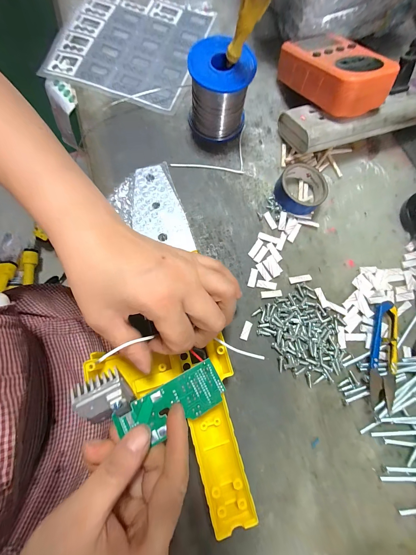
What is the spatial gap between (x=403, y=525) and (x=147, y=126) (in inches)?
18.25

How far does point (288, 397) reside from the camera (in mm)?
218

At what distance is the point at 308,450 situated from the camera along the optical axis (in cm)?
20.8

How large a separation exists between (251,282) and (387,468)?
0.202 metres

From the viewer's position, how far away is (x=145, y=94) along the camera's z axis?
0.899 ft

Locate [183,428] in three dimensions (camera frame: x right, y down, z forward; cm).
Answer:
(-1.7, 10.3, 15.9)

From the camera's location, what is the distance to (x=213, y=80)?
21.7cm

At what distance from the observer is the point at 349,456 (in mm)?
208

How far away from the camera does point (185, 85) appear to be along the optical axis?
0.932ft

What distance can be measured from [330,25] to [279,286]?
32.9 cm

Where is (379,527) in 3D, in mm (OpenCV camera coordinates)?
(145, 211, 197)

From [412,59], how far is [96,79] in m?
0.349

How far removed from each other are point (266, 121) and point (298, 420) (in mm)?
330

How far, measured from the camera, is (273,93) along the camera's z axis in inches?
11.57

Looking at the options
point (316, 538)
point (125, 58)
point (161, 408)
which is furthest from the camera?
point (125, 58)

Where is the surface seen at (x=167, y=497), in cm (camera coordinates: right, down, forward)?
(-2.3, 12.8, 13.6)

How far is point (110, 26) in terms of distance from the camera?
0.301 m

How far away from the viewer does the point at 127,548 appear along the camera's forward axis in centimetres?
12.3

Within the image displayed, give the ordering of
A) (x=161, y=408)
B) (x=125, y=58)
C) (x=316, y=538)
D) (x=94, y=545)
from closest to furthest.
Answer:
1. (x=94, y=545)
2. (x=161, y=408)
3. (x=316, y=538)
4. (x=125, y=58)

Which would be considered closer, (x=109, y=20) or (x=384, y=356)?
(x=384, y=356)

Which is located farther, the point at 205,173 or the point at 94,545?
the point at 205,173

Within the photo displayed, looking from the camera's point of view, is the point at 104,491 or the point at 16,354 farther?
the point at 16,354

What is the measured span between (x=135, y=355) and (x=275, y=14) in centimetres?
46.3
